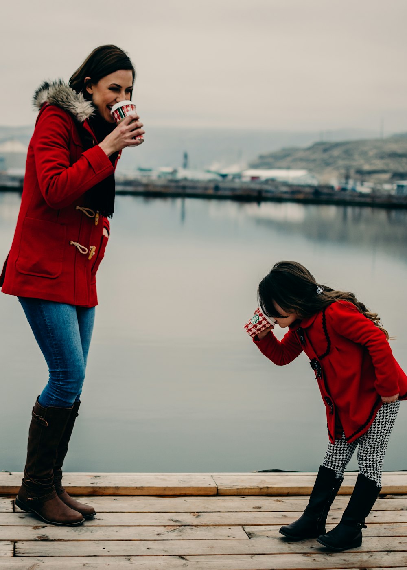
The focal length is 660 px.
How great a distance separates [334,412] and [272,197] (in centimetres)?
7400

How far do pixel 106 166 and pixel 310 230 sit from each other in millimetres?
36421

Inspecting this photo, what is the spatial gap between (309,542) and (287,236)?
1241 inches

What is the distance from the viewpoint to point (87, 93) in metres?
2.21

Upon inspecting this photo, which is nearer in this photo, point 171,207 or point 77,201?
point 77,201

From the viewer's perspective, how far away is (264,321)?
2.36 meters

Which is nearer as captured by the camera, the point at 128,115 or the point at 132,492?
the point at 128,115

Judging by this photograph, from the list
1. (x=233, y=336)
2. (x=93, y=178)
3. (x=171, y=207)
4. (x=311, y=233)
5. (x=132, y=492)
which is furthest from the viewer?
(x=171, y=207)

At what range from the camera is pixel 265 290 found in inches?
90.9

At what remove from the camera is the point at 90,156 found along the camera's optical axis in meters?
2.06

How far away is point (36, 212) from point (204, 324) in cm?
876

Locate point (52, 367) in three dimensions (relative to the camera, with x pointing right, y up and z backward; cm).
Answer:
(-50, -27, -220)

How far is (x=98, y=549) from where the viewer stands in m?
2.12

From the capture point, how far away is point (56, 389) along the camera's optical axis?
2.22 meters

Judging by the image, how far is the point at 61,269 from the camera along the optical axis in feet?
7.09

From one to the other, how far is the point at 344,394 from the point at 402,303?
1199 centimetres

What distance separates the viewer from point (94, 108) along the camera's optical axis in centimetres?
217

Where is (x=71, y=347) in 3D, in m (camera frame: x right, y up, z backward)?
(-0.44, -0.21, -2.18)

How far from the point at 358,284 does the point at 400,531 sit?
49.2 ft

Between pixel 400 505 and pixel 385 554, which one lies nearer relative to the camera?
pixel 385 554

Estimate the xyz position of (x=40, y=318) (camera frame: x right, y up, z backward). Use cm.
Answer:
(-53, -11, -216)

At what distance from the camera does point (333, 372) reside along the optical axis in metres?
2.26

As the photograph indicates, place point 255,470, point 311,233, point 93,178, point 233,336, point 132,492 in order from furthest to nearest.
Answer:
1. point 311,233
2. point 233,336
3. point 255,470
4. point 132,492
5. point 93,178
